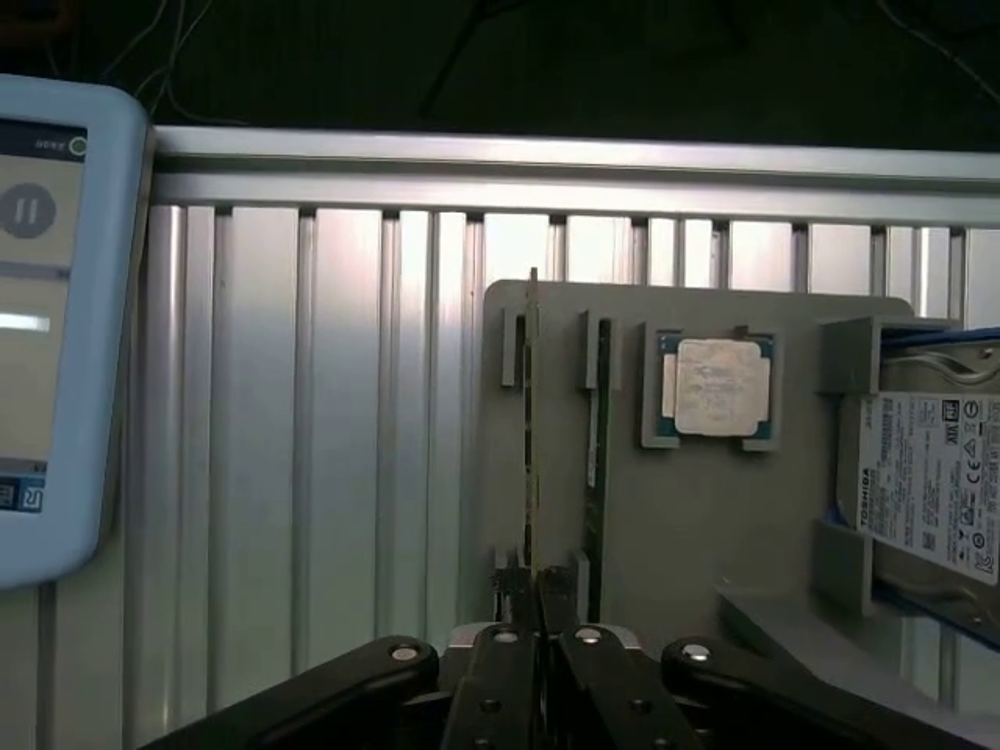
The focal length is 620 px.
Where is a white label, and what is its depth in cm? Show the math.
Location: (928, 461)
Opposite edges: (927, 559), (933, 393)
Apparent span = sqrt((933 - 927)^2 + (559 - 393)^2) = 166 px
Physical span ≈ 6.1 cm
Depth = focal length * physical span / apparent span = 620 * 6.1 / 166 = 22.8 cm
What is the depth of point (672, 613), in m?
0.287
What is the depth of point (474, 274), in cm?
29.8
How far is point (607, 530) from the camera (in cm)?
28.7
